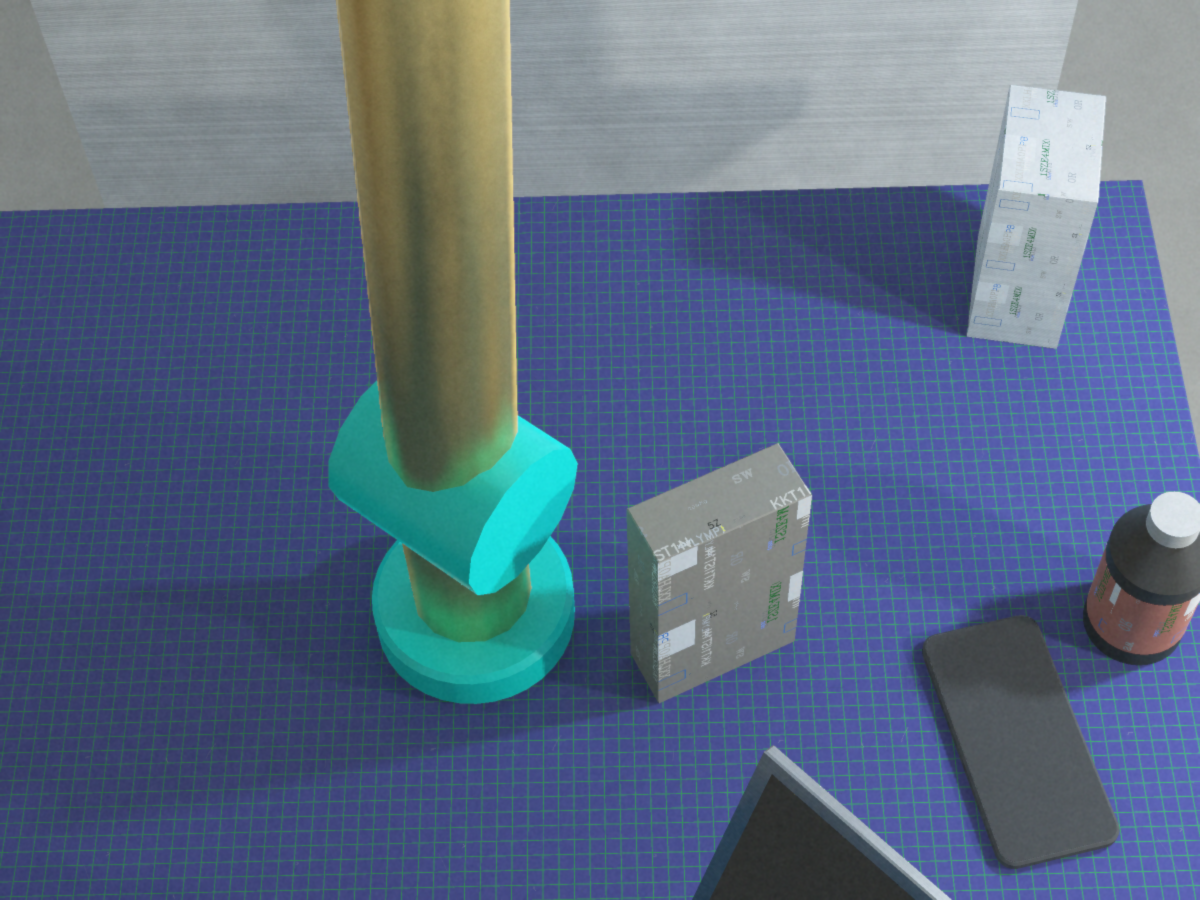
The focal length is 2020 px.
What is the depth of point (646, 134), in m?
1.823
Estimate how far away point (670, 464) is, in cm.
133.3
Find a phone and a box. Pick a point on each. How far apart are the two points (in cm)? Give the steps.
Phone: at (1019, 742), depth ~ 121.1 cm
Box: at (1036, 215), depth ~ 126.5 cm
Difference across the image ~ 32.3 cm
Depth difference = 126.5 - 121.1 = 5.4 cm
Straight-line distance = sqrt(difference across the image**2 + depth difference**2) = sqrt(32.3**2 + 5.4**2) = 32.7 cm
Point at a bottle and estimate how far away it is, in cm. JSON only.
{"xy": [1146, 581], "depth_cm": 117.0}
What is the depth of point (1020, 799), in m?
1.191
